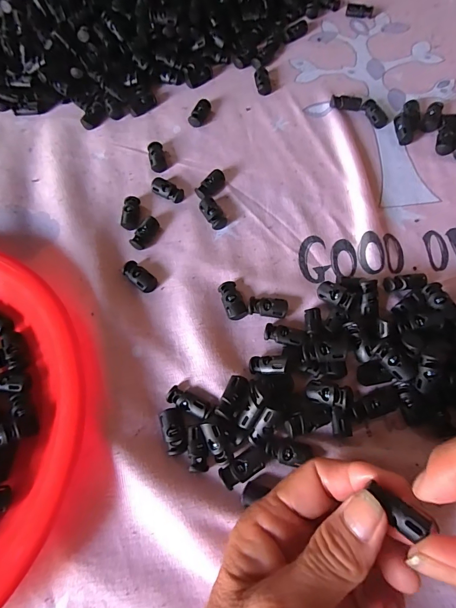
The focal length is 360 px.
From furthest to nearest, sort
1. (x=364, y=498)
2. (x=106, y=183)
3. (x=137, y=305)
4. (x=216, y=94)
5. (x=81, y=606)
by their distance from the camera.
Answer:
1. (x=216, y=94)
2. (x=106, y=183)
3. (x=137, y=305)
4. (x=81, y=606)
5. (x=364, y=498)

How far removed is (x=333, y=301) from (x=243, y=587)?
166 mm

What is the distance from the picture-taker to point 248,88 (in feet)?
1.147

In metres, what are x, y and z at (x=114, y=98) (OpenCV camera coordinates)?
(-0.108, -0.196, 0.346)

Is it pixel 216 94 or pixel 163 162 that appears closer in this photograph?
pixel 163 162

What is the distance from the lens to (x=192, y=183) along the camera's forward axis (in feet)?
1.020

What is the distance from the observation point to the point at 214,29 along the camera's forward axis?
1.188 ft

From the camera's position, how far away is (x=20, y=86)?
0.346 metres

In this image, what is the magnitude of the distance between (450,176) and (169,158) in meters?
0.237

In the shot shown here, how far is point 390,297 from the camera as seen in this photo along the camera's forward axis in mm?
257

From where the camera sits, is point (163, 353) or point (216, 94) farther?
point (216, 94)

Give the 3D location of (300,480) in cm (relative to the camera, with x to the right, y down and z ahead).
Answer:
(3.6, 8.8, 18.1)

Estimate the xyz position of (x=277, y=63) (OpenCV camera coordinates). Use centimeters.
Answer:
(4.9, -24.1, 36.4)

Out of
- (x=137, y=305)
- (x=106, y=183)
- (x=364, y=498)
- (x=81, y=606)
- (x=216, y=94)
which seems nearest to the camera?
(x=364, y=498)

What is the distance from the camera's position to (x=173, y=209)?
11.80 inches

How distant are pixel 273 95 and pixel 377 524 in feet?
1.153

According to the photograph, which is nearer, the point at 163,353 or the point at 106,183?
the point at 163,353

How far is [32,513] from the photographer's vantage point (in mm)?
195

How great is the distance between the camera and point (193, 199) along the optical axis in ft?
0.998

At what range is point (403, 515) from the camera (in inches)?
5.87

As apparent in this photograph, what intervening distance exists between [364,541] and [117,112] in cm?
37.6

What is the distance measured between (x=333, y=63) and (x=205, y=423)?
1.187 feet

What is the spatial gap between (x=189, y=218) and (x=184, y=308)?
0.081 metres
